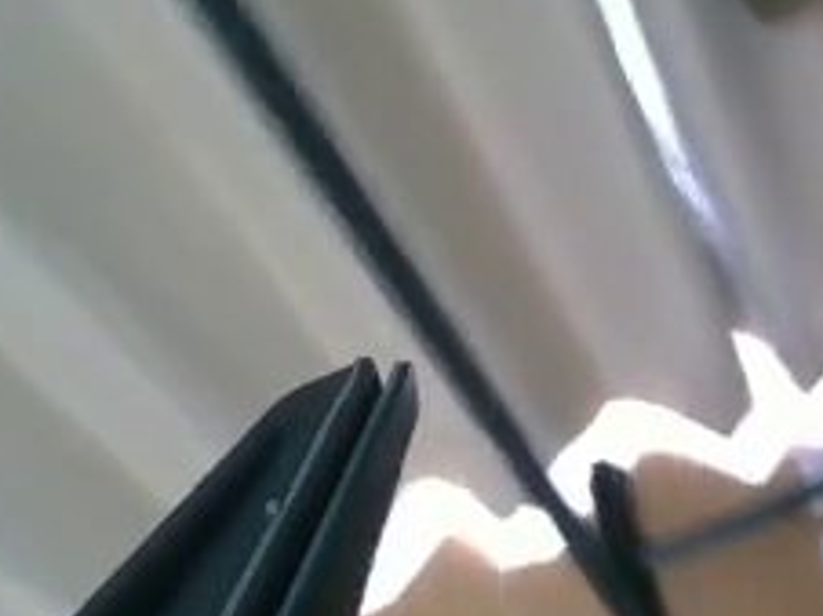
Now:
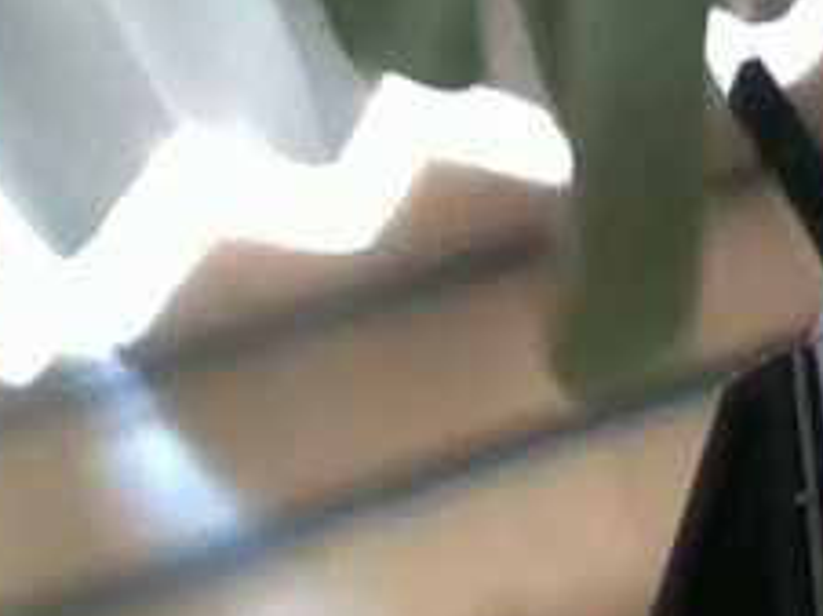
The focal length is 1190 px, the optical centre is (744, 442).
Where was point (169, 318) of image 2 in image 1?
out of view
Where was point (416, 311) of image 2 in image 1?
out of view
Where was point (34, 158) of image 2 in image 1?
[799, 298]
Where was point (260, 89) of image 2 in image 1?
out of view
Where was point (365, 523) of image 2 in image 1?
out of view
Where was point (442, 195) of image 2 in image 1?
out of view
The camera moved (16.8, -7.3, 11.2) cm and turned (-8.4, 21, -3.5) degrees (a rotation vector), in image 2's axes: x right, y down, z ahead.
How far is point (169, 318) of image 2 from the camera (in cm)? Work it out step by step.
In image 1: out of view, so can't triangulate
Depth ~ 85.0 cm
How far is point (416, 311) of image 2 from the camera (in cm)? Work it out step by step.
In image 1: out of view, so can't triangulate
Depth ~ 87.4 cm
